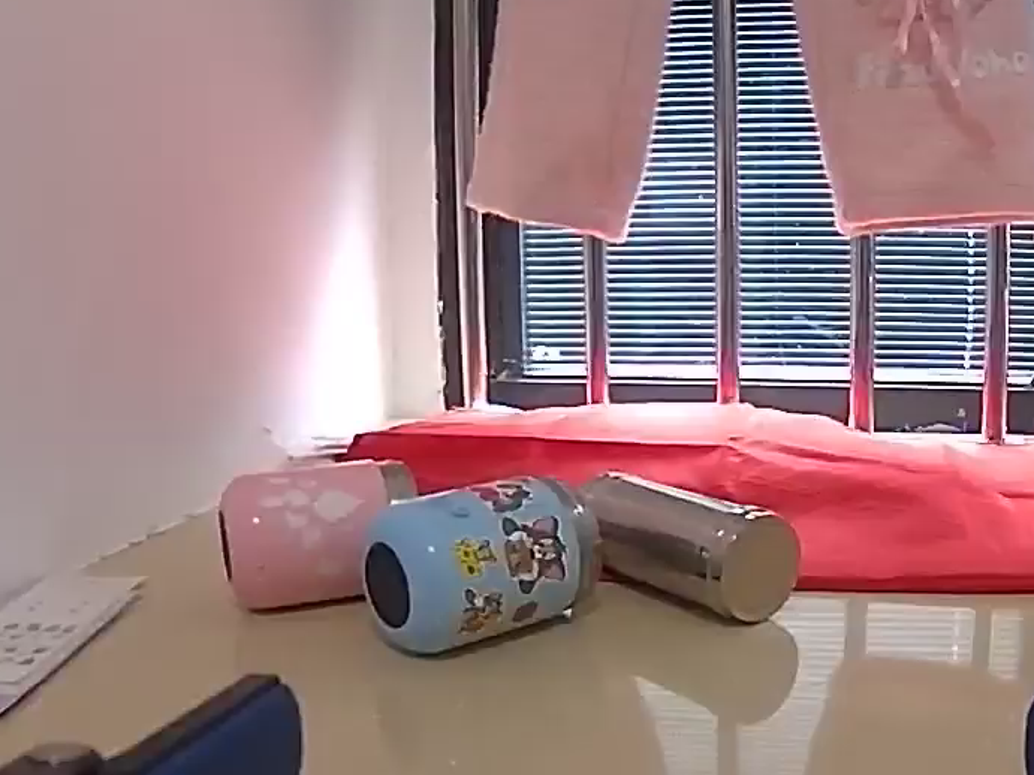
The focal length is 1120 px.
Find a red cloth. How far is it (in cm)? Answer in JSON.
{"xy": [892, 515], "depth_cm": 79.4}
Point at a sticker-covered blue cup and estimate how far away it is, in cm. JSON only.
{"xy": [460, 569], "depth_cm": 55.6}
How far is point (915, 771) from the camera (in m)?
0.45
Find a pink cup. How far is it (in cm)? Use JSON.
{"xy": [294, 528], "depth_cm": 62.2}
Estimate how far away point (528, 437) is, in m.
0.89
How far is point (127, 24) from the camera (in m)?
0.74
